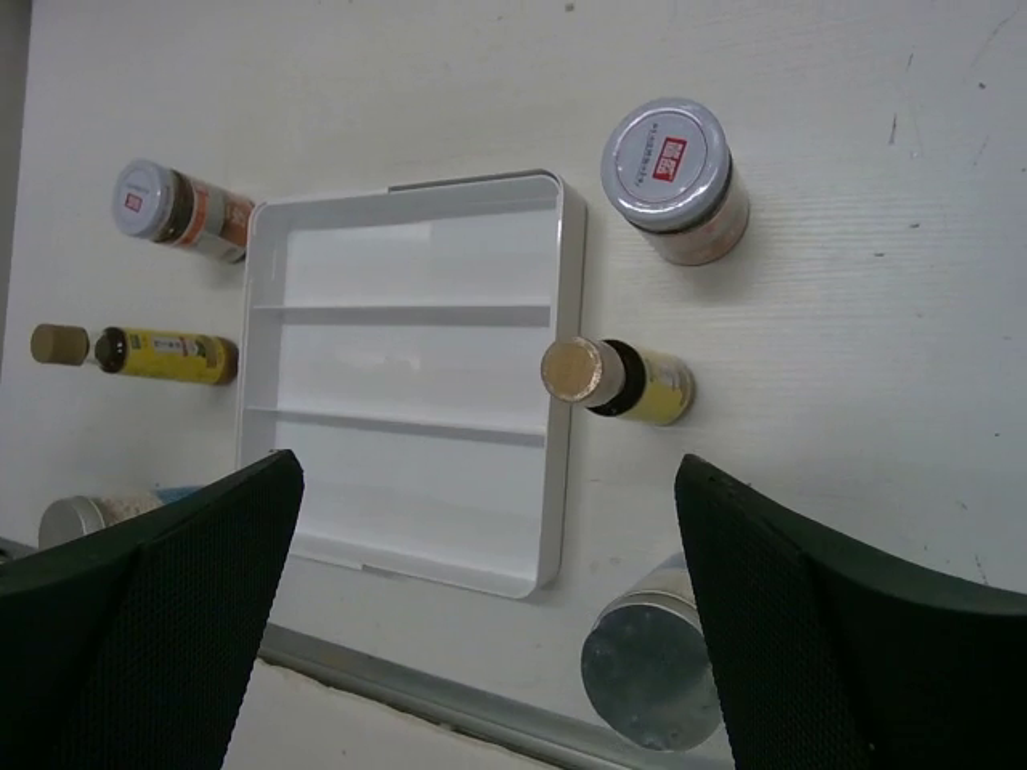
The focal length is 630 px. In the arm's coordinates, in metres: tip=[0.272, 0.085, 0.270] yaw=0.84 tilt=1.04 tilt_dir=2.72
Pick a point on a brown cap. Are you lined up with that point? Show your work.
Brown cap: pixel (55, 344)
Spot straight below the gripper: (698, 454)
Gap right in the picture ≈ -0.404 m
Gap up in the picture ≈ 0.070 m
Picture right, in the arm's axes = (cos(yaw), sin(yaw)) = (cos(0.84), sin(0.84)) = (0.667, 0.745)
Picture up, in the arm's axes = (-sin(yaw), cos(yaw)) = (-0.745, 0.667)
Move = gap right · picture right + gap up · picture up = -0.404 · (0.667, 0.745) + 0.070 · (-0.745, 0.667) = (-0.322, -0.254) m
New position = tip + move = (0.272, 0.085) + (-0.322, -0.254) = (-0.050, -0.169) m
Distance to move = √((-0.322)² + (-0.254)²) = 0.410 m
Lined up (within 0.02 m)? 0.410 ≥ 0.02, so no
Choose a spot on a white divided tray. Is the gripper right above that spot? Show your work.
White divided tray: pixel (408, 305)
Spot straight below the gripper: (698, 454)
Gap right in the picture ≈ -0.198 m
Gap up in the picture ≈ 0.104 m
Picture right, in the arm's axes = (cos(yaw), sin(yaw)) = (cos(0.84), sin(0.84)) = (0.667, 0.745)
Picture up, in the arm's axes = (-sin(yaw), cos(yaw)) = (-0.745, 0.667)
Move = gap right · picture right + gap up · picture up = -0.198 · (0.667, 0.745) + 0.104 · (-0.745, 0.667) = (-0.210, -0.078) m
New position = tip + move = (0.272, 0.085) + (-0.210, -0.078) = (0.062, 0.007) m
Distance to move = √((-0.210)² + (-0.078)²) = 0.224 m
Lined up (within 0.02 m)? 0.224 ≥ 0.02, so no
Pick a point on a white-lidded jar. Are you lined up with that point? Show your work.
White-lidded jar: pixel (668, 172)
Spot straight below the gripper: (698, 454)
Gap right in the picture ≈ 0.006 m (measured parallel to the ground, though from here the point appears left of the landing spot)
Gap up in the picture ≈ 0.136 m
Picture right, in the arm's axes = (cos(yaw), sin(yaw)) = (cos(0.84), sin(0.84)) = (0.667, 0.745)
Picture up, in the arm's axes = (-sin(yaw), cos(yaw)) = (-0.745, 0.667)
Move = gap right · picture right + gap up · picture up = 0.006 · (0.667, 0.745) + 0.136 · (-0.745, 0.667) = (-0.097, 0.095) m
New position = tip + move = (0.272, 0.085) + (-0.097, 0.095) = (0.175, 0.180) m
Distance to move = √((-0.097)² + 0.095²) = 0.136 m
Lined up (within 0.02 m)? 0.136 ≥ 0.02, so no
